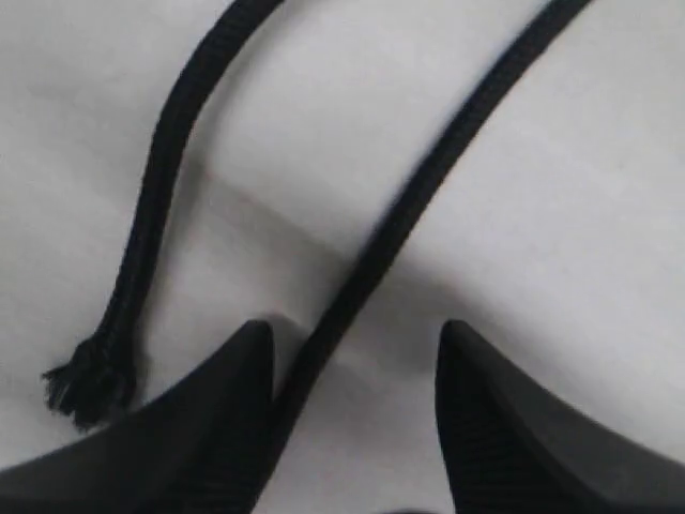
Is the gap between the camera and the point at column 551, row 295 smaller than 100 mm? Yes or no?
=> no
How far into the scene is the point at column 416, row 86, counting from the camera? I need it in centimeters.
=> About 12.2 cm.
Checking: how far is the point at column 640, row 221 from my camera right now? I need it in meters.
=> About 0.128 m.
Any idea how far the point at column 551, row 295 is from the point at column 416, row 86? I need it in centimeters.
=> They're about 6.0 cm apart.
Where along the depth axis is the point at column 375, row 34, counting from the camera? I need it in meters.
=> 0.120 m or so.
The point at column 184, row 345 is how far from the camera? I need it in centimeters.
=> 12.9 cm or so.
